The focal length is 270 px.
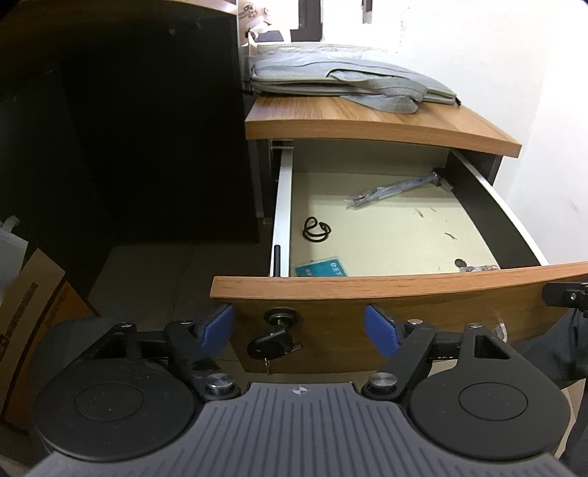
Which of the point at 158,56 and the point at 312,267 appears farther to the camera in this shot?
the point at 158,56

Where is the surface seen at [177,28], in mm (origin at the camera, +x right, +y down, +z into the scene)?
(-304, -523, 472)

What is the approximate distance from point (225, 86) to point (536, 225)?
43.49 inches

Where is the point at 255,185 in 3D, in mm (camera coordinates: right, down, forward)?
(-144, -175, 847)

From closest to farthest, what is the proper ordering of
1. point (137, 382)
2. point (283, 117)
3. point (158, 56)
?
point (137, 382) → point (283, 117) → point (158, 56)

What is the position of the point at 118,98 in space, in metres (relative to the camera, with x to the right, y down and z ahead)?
(-0.525, -0.408, 0.582)

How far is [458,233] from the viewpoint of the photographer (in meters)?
0.376

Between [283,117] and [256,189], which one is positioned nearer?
[283,117]

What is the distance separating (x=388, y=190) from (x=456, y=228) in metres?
0.128

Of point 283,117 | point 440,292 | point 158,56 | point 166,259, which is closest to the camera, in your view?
point 440,292

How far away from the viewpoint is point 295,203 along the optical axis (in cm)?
42.1

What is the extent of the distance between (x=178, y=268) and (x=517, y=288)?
0.947m

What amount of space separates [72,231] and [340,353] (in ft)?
3.099

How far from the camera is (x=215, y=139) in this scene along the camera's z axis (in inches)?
27.52

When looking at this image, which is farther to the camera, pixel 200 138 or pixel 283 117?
pixel 200 138

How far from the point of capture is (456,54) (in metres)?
0.556

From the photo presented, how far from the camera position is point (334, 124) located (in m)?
0.300

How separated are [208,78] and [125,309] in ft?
2.433

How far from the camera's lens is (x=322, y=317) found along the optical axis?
0.478 feet

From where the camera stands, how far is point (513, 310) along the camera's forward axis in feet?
0.501

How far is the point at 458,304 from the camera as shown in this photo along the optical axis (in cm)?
14.4

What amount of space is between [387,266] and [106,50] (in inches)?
34.05

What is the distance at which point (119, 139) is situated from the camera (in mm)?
667
